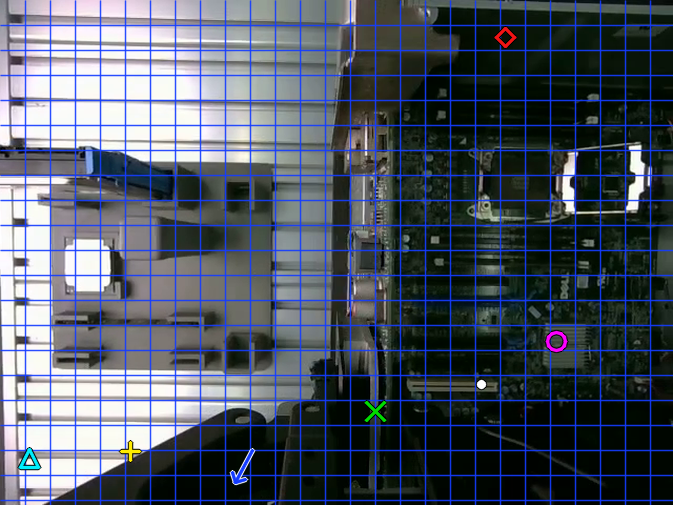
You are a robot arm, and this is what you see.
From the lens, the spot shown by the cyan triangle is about 429 mm away.
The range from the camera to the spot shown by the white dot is 396 mm.
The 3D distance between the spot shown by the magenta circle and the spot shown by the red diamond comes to 279 mm.
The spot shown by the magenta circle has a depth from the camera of 402 mm.
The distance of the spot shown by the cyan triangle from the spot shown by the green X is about 482 mm.
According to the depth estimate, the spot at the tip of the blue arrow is 94 mm from the camera.
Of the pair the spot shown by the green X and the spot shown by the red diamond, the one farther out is the spot shown by the red diamond.
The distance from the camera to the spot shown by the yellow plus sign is 426 mm.
